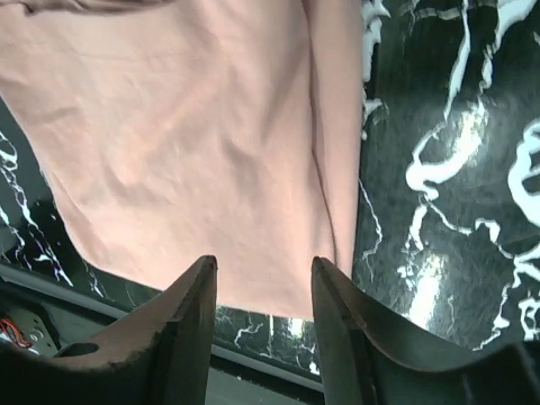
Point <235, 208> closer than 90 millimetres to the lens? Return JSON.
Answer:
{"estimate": false}
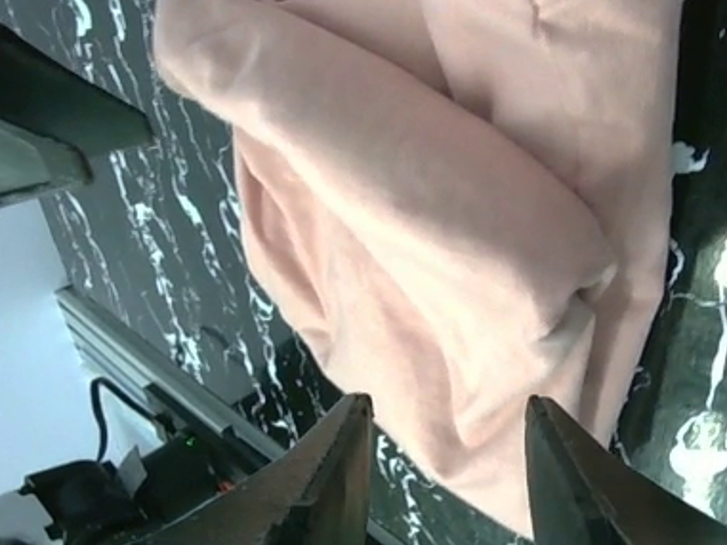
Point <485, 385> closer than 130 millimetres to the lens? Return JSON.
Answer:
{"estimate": false}
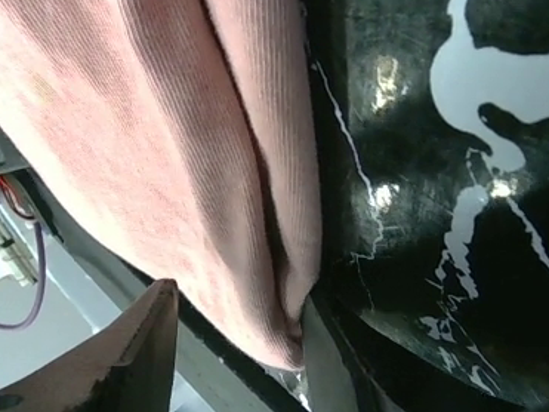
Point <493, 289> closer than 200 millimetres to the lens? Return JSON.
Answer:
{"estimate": true}
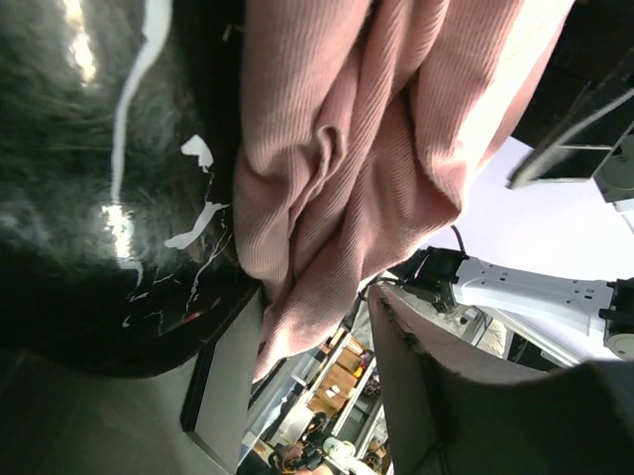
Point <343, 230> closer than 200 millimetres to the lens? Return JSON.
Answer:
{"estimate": true}
